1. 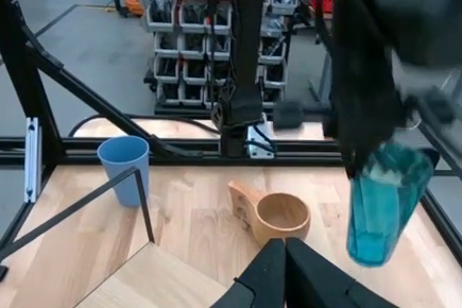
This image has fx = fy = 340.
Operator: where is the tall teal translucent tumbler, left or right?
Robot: Right.
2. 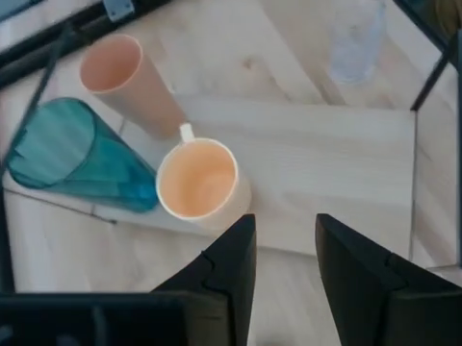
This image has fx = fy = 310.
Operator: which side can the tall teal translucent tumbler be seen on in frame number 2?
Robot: Left.
